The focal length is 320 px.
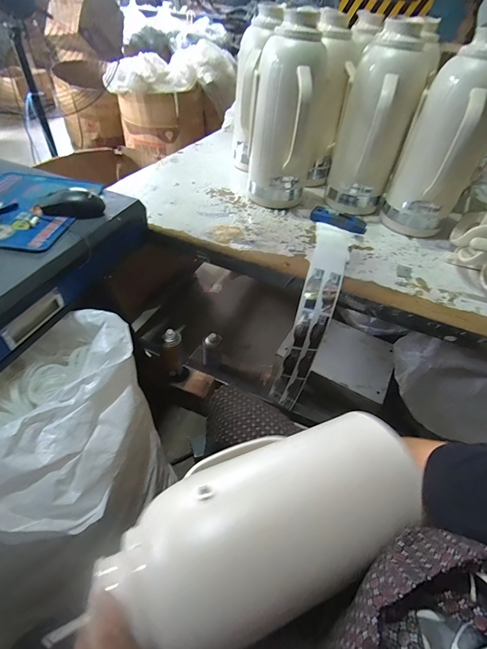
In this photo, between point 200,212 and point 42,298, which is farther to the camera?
point 200,212

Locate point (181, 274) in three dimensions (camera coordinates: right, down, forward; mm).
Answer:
(-303, -243, 1534)

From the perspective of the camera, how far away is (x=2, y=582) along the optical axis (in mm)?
388

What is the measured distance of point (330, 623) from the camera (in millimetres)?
334

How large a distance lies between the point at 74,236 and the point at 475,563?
62.5cm

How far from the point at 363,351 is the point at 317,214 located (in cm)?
61.4

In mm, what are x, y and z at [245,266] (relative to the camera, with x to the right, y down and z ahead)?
(4, -126, 682)

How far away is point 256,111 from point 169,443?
0.90 m

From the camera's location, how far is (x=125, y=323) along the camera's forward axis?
0.54m

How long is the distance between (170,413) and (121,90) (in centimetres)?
213.9

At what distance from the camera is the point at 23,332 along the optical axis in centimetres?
47.1

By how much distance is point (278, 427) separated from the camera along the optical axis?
1.675ft

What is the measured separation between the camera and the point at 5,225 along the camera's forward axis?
0.54 m

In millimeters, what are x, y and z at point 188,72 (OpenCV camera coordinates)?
(-360, -1644, 2057)

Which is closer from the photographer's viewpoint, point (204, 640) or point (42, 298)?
point (204, 640)

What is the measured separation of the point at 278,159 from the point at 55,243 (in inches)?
20.20

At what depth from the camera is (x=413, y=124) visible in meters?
0.74

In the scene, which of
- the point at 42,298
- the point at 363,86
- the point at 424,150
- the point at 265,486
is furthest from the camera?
the point at 424,150

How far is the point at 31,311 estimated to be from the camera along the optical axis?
0.48m

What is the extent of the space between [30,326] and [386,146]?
2.816 feet

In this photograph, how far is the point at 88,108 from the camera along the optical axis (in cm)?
219.9

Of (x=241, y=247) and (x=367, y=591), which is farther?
(x=241, y=247)

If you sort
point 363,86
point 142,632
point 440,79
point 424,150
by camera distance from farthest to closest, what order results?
point 424,150 > point 363,86 > point 440,79 > point 142,632
